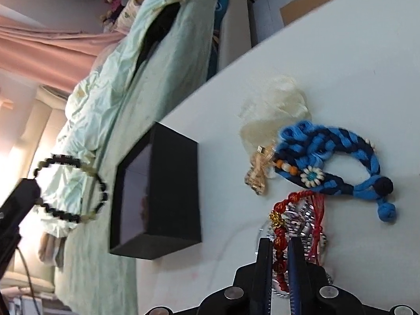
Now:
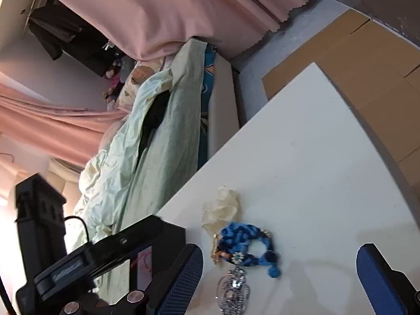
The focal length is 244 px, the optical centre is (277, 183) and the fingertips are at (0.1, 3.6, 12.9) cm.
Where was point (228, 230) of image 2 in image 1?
[296, 131]
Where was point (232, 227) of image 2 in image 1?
[303, 127]
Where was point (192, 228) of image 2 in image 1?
[209, 143]
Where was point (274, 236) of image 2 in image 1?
[383, 153]
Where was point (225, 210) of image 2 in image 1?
[288, 105]
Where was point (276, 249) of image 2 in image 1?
[387, 175]
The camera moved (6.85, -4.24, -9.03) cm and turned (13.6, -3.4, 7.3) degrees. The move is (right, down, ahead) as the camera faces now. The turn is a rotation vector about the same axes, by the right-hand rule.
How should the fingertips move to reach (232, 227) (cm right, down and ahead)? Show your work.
In image 1: (303, 127)
Lens distortion: small
Without the rotation = (303, 127) rotated by (-13.6, 3.4, -7.3) degrees = (313, 182)
Shift in x = 313 − 232 = 81 px
Pixels from centre = 313 − 277 = 36 px
Depth = (focal length × move right − pixels from centre × move ahead) / shift = (244 × 6.85 − 36 × (-9.03)) / 81 = (1671.4 − (-325.08)) / 81 = 1996.48 / 81 = 24.6 cm
Right of the camera ≈ -4.7 cm
Down from the camera ≈ 4.5 cm
Offset = (right, down, depth) − fingertips = (-4.7, 4.5, 24.6) − (0.1, 3.6, 12.9) = (-4.8, 0.9, 11.7) cm
If I closed now, would that point be between the fingertips? no
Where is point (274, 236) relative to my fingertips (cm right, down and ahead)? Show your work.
In image 1: (383, 153)
Lens distortion: small
Without the rotation = (383, 153) rotated by (-13.6, 3.4, -7.3) degrees = (399, 197)
Shift in x = 399 − 274 = 125 px
Pixels from centre = 399 − 277 = 122 px
Depth = (focal length × move right − pixels from centre × move ahead) / shift = (244 × 6.85 − 122 × (-9.03)) / 125 = (1671.4 − (-1101.66)) / 125 = 2773.06 / 125 = 22.2 cm
Right of the camera = (x − centre x) × depth / focal length = (274 − 277) × 22.2 / 244 = -0.3 cm
Down from the camera = (y − centre y) × depth / focal length = (236 − 183) × 22.2 / 244 = 4.8 cm
Offset = (right, down, depth) − fingertips = (-0.3, 4.8, 22.2) − (0.1, 3.6, 12.9) = (-0.4, 1.2, 9.3) cm
If I closed now, would that point be between the fingertips? no
